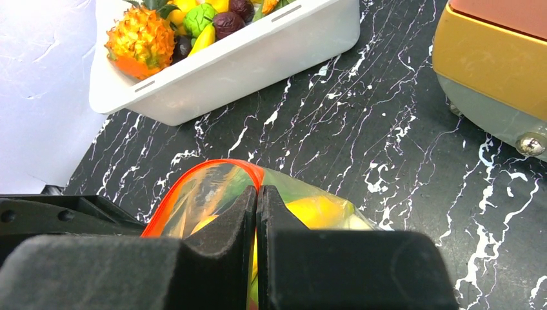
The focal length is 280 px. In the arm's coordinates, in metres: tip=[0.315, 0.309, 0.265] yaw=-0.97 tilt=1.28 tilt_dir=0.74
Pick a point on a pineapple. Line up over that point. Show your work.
Pineapple: pixel (139, 45)
Going straight down, the gripper lands at: (343, 234)
Offset right in the picture ~ -0.245 m
Offset up in the picture ~ 0.271 m
Picture right, in the arm's axes = (cos(yaw), sin(yaw)) = (cos(-0.97), sin(-0.97)) = (0.565, -0.825)
Picture up, in the arm's axes = (-sin(yaw), cos(yaw)) = (0.825, 0.565)
Move = offset right * picture right + offset up * picture up = -0.245 * (0.565, -0.825) + 0.271 * (0.825, 0.565) = (0.085, 0.355) m
Goal = tip + move = (0.315, 0.309) + (0.085, 0.355) = (0.400, 0.664) m
Distance to move = sqrt(0.085**2 + 0.355**2) = 0.365 m
Lined up before moving (within 0.02 m)? 0.365 >= 0.02, so no
